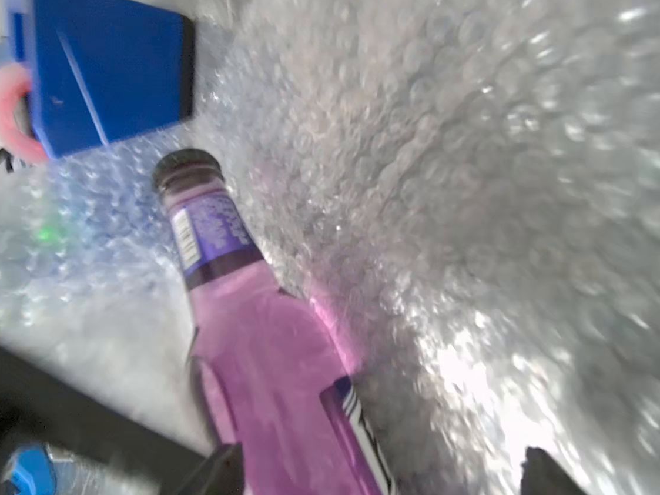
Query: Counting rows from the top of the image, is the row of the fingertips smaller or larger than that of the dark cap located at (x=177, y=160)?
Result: larger
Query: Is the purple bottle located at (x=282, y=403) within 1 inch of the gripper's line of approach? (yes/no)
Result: no
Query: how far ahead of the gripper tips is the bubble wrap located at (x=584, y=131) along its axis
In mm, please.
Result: 38 millimetres
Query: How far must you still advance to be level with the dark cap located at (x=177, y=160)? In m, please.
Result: 0.092 metres
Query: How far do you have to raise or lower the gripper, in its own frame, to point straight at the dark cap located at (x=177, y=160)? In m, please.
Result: 0.043 metres up
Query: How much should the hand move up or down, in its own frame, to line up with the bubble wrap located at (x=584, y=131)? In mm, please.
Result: 66 millimetres up
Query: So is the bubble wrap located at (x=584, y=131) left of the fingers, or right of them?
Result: right
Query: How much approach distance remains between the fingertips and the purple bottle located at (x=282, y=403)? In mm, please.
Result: 30 millimetres
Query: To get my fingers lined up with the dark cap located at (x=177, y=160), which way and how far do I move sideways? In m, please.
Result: 0.085 metres left
